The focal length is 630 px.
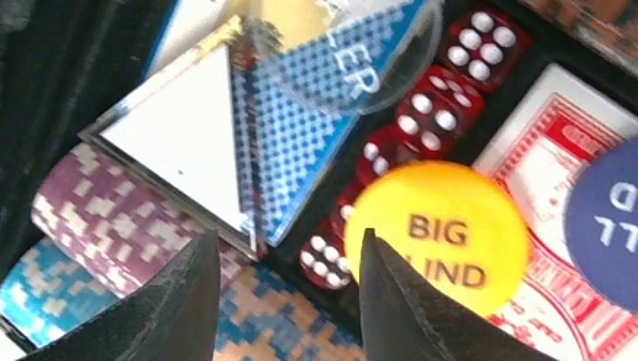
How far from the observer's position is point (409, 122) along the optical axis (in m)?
0.169

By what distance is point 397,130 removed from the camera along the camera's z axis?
0.576 feet

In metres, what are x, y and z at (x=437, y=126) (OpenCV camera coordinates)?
(0.032, -0.015, 0.170)

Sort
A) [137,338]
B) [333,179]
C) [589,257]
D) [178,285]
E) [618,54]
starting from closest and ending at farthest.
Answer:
[137,338], [178,285], [618,54], [589,257], [333,179]

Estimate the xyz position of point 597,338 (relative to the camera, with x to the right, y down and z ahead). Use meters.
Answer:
(0.073, 0.042, 0.169)

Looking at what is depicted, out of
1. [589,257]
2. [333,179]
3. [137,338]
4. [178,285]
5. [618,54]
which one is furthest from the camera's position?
[333,179]

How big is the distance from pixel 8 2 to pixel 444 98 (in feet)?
0.423

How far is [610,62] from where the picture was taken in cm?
14.7

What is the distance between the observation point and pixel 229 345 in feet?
0.614

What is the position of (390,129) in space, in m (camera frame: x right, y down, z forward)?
(0.020, -0.014, 0.176)

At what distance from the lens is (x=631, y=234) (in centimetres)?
15.6

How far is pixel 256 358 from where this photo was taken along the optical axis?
185mm

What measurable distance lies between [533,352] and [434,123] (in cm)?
9.6

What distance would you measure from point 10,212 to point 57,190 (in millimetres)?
32

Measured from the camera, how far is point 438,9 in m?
0.158

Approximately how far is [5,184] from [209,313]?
125 millimetres

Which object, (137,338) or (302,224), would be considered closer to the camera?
(137,338)

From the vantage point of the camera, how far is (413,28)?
0.527 ft

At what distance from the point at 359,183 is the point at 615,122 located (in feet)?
0.222

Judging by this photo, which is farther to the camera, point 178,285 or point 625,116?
point 625,116

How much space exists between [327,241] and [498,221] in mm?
51

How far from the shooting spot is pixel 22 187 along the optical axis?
0.209 meters
